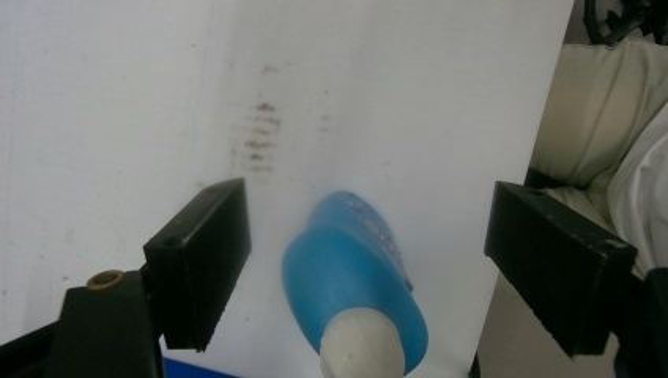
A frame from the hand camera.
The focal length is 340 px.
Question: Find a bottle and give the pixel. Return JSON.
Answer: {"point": [347, 276]}

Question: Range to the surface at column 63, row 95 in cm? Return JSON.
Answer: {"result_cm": 31.8}

